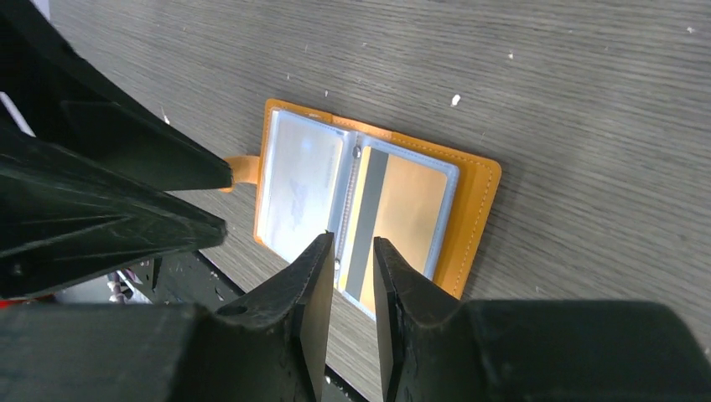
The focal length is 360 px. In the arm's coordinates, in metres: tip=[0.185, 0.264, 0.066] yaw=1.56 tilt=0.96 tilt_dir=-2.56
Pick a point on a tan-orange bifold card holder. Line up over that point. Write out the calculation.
Tan-orange bifold card holder: at (354, 180)
Spot straight below the gripper: (403, 227)
Error right in the image ≈ -0.031 m
Error up in the image ≈ 0.022 m
Image right, in the arm's axes = (cos(yaw), sin(yaw)) = (cos(1.56), sin(1.56)) = (0.011, 1.000)
Image up, in the arm's axes = (-sin(yaw), cos(yaw)) = (-1.000, 0.011)
Move = error right × image right + error up × image up = -0.031 × (0.011, 1.000) + 0.022 × (-1.000, 0.011) = (-0.022, -0.031) m
New position = tip + move = (0.185, 0.264) + (-0.022, -0.031) = (0.163, 0.233) m
Distance to move = √((-0.022)² + (-0.031)²) = 0.038 m
Lined up to begin with (within 0.02 m)? 0.038 ≥ 0.02, so no
